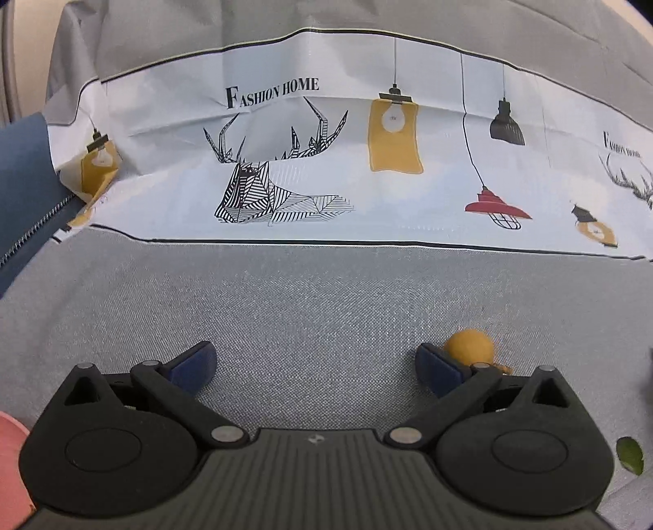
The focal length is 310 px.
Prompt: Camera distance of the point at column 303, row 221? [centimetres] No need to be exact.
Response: Close to 26 centimetres.

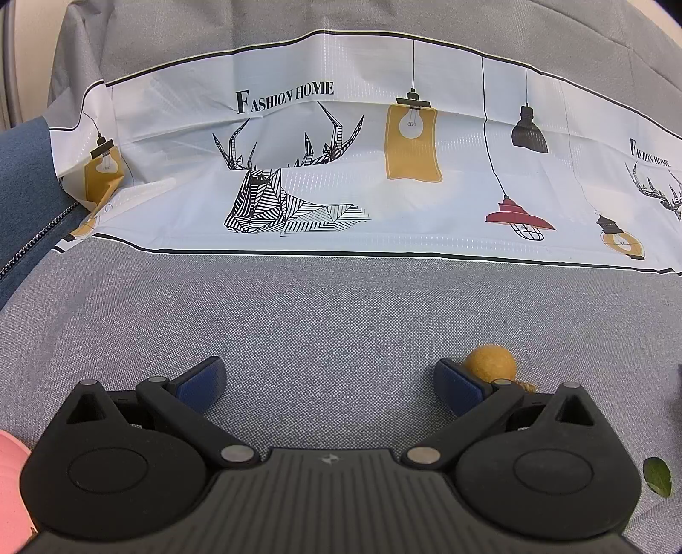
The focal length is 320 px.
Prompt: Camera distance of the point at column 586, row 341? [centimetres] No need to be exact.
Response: Close to 15 centimetres.

